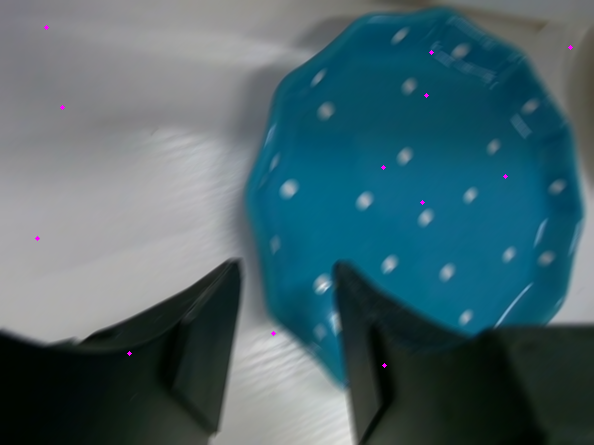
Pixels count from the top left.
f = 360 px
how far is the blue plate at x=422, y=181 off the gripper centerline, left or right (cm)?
right by 7.3 centimeters

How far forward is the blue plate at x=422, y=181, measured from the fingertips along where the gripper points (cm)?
~6.0 centimeters

